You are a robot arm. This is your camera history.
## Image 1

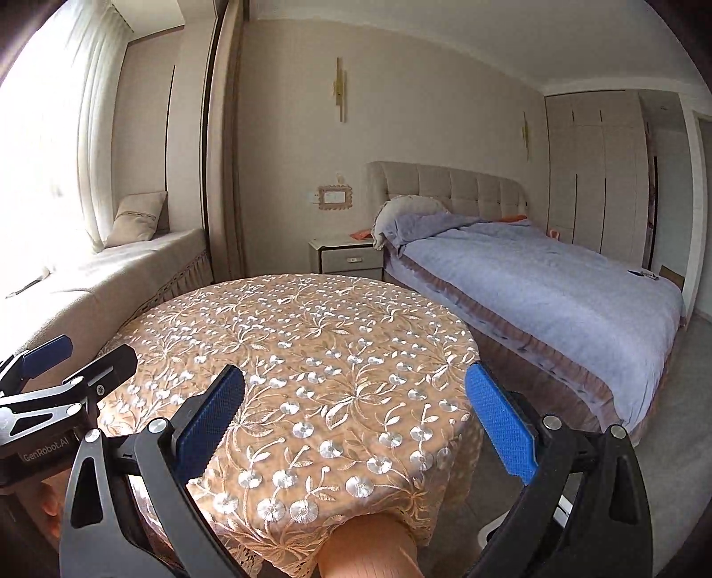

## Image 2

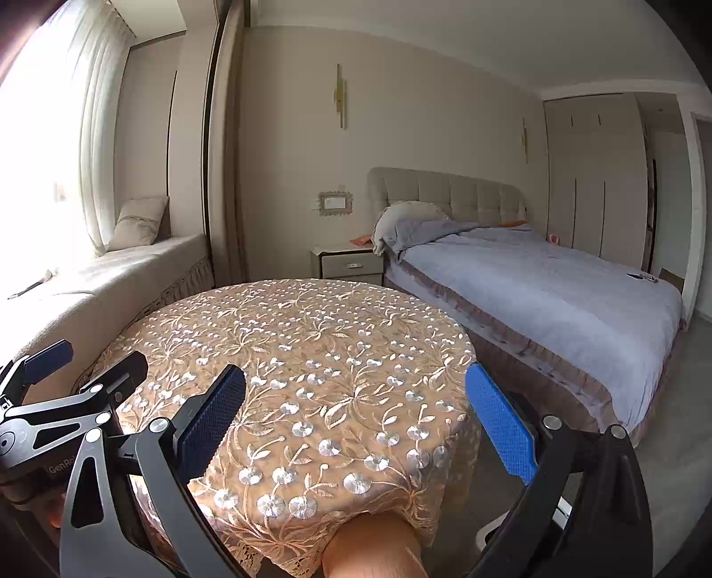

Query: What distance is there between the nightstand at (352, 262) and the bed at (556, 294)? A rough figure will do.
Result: 1.3 metres
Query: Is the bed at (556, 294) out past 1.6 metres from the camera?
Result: No
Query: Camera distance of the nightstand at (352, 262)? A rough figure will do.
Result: 1.9 metres
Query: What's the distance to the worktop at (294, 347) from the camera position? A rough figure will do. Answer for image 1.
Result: 0.4 metres
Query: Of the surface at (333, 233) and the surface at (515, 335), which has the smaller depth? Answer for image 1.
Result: The surface at (515, 335)
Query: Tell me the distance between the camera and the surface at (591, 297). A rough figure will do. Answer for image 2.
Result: 0.8 metres
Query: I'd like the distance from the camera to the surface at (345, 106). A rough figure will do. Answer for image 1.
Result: 1.8 metres
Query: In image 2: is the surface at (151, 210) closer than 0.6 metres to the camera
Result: No
